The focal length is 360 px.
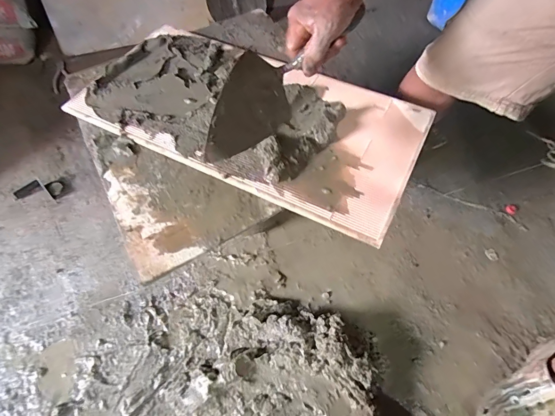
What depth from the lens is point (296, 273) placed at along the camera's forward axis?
0.850m

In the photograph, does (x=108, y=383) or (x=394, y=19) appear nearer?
(x=108, y=383)

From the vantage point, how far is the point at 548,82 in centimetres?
56.1

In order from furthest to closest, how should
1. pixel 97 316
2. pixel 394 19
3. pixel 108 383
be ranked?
pixel 394 19, pixel 97 316, pixel 108 383

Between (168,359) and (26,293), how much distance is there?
390 millimetres

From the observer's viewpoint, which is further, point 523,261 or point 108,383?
point 523,261

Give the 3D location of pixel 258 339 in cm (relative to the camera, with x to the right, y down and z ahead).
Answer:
(-3.8, 27.0, 73.7)

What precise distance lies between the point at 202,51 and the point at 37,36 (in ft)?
3.071

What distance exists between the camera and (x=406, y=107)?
25.48 inches

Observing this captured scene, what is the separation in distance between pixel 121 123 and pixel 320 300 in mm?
546

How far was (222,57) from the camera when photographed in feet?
2.422

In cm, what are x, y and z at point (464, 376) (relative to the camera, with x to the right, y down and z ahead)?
(38.0, 34.4, 73.2)

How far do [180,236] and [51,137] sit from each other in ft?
2.772

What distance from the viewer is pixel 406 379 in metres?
0.709

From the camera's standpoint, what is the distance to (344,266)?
86.0cm

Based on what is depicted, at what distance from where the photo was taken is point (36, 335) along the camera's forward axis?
780 millimetres

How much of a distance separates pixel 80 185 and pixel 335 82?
2.535 ft

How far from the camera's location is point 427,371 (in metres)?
0.728

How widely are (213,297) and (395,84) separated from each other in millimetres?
1062

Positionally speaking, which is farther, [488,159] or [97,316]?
[488,159]

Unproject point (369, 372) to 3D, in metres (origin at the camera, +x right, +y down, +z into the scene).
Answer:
(0.168, 0.300, 0.658)

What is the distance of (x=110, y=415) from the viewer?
2.262 ft

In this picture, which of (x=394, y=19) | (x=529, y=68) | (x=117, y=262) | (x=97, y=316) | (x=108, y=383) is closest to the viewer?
(x=529, y=68)
